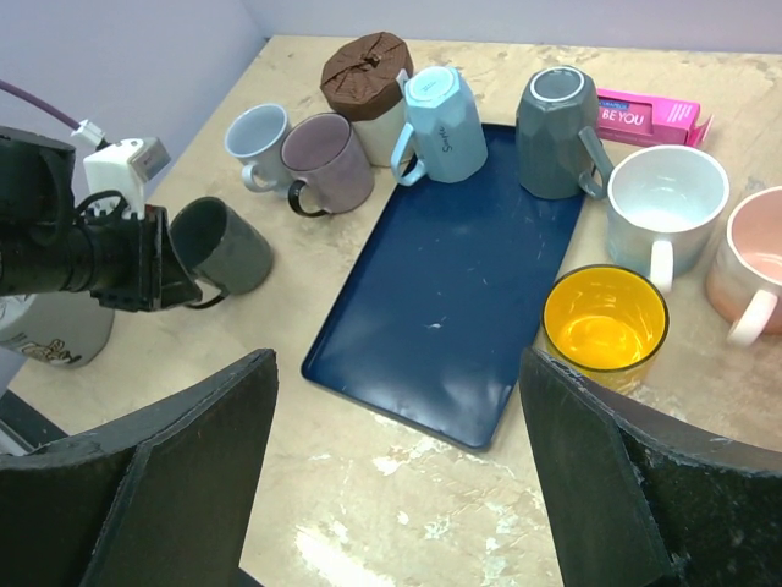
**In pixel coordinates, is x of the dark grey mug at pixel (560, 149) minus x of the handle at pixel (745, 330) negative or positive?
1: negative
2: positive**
1: negative

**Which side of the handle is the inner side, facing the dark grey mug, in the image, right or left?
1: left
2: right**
1: left

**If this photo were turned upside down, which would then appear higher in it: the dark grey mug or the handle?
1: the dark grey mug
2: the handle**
2: the handle

